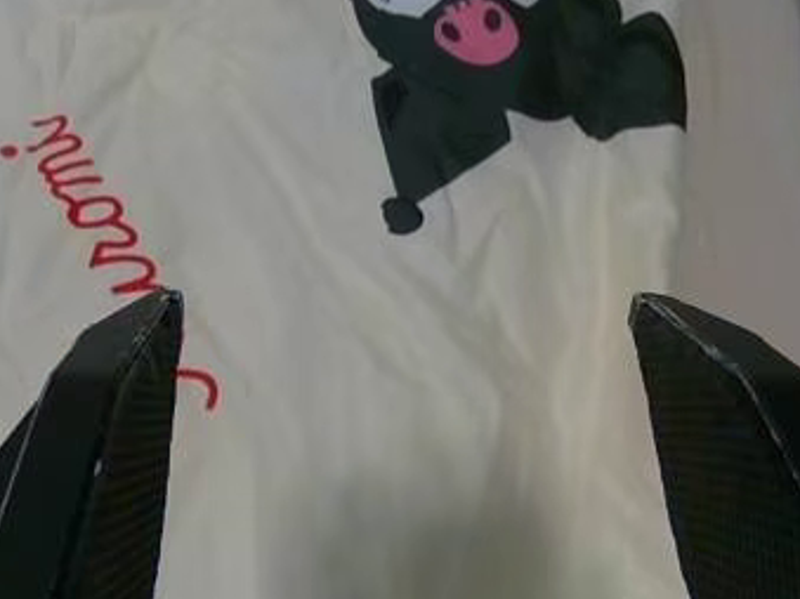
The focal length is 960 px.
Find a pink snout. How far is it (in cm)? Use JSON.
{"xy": [475, 29], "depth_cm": 45.3}
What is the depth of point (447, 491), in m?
0.347
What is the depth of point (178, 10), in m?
0.451
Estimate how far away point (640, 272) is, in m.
0.398
